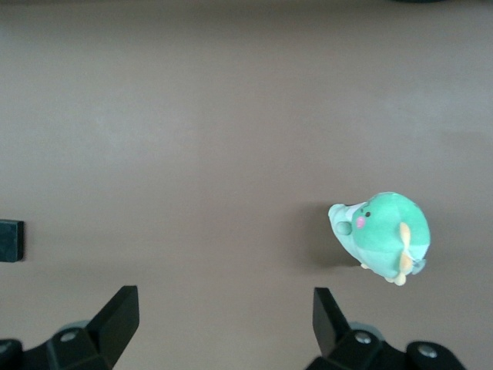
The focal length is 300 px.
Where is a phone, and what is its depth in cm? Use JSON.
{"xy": [11, 240], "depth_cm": 59.0}
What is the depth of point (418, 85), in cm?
55.7
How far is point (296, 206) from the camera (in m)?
0.583
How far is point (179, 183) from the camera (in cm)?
58.6
